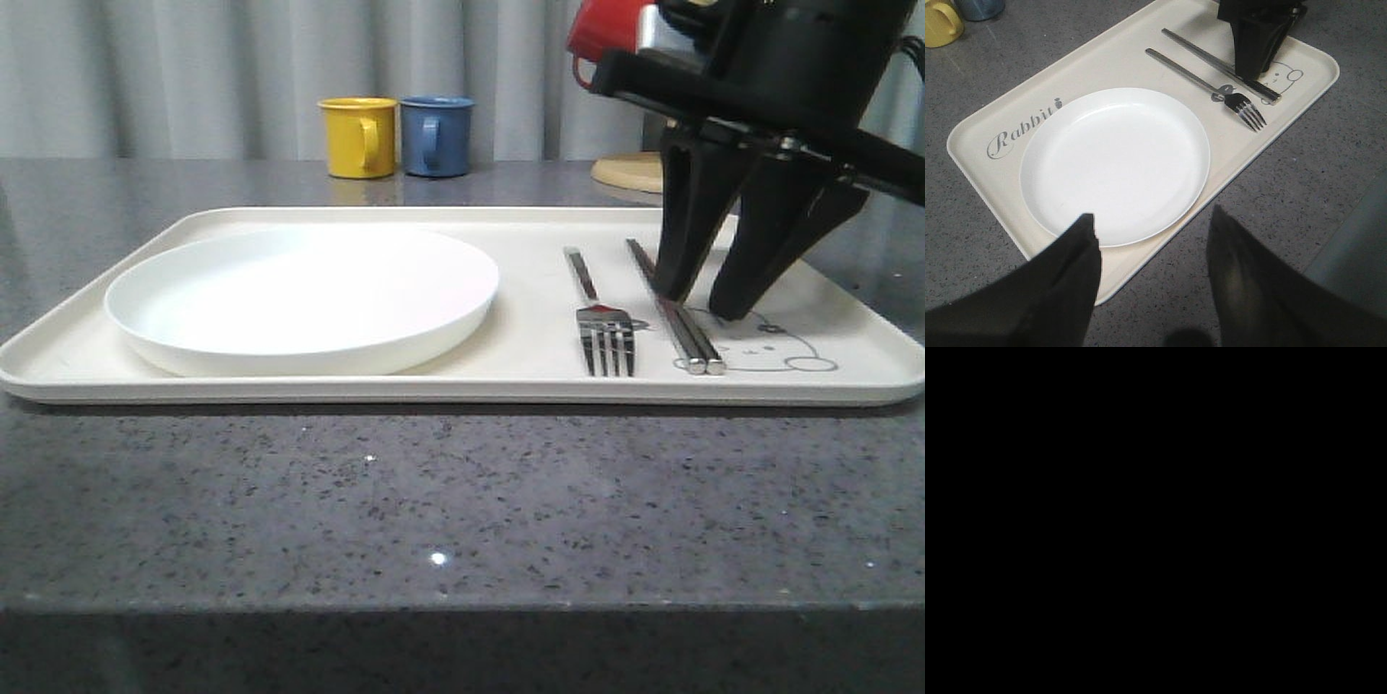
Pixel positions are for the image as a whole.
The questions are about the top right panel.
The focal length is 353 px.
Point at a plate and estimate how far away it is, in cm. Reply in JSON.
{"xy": [1116, 163], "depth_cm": 35.9}
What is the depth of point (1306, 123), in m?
0.366
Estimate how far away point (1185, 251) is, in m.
0.302
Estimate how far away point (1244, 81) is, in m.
0.404
